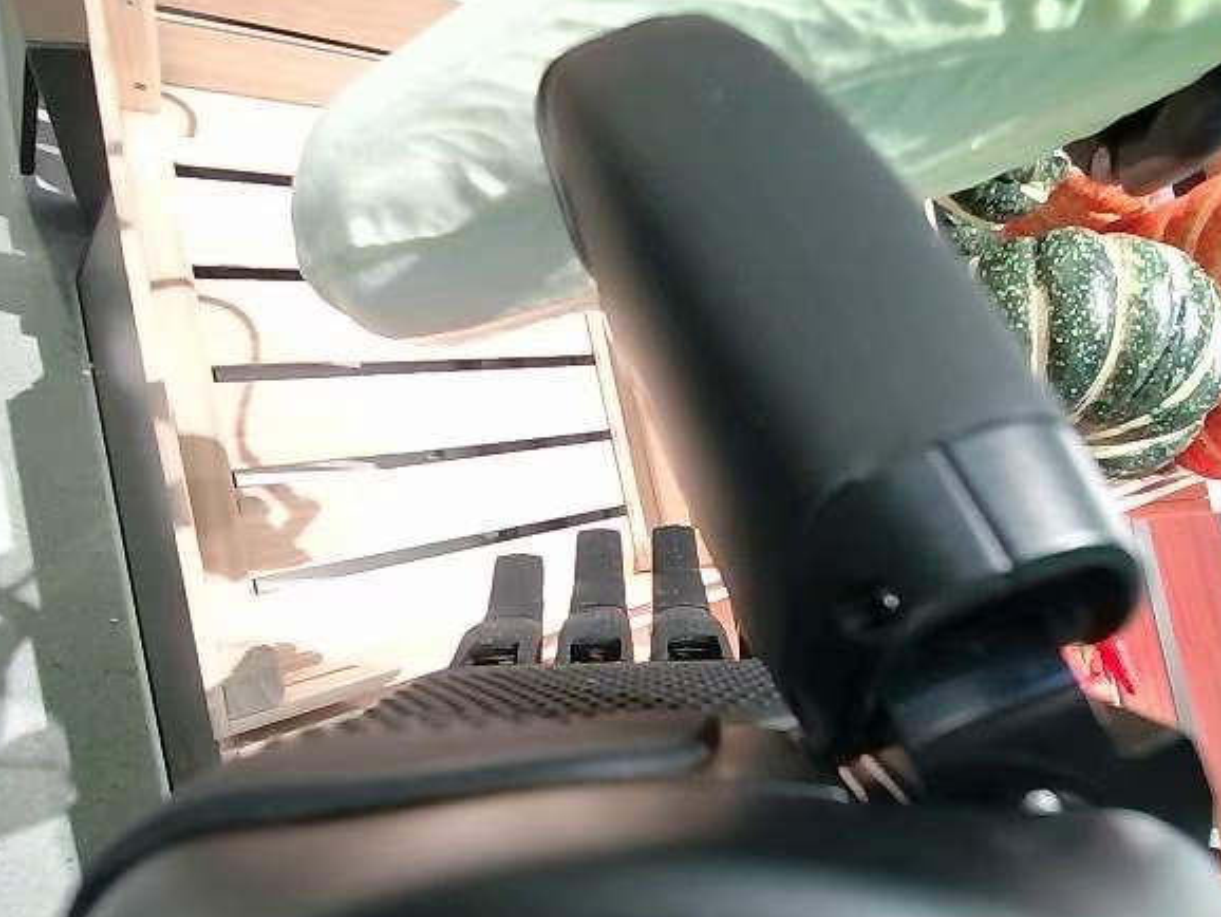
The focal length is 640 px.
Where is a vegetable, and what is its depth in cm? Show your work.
Location: (1124, 326)
Edges: (1057, 230), (1198, 431)
Size in the image = sqrt((1198 - 1057)^2 + (431 - 230)^2) = 246 px
True size: about 15.1 cm
Depth = focal length * true size / size in the image = 640 * 15.1 / 246 = 39.3 cm
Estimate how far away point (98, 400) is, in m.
0.684
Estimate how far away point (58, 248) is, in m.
0.688
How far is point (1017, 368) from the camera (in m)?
0.057
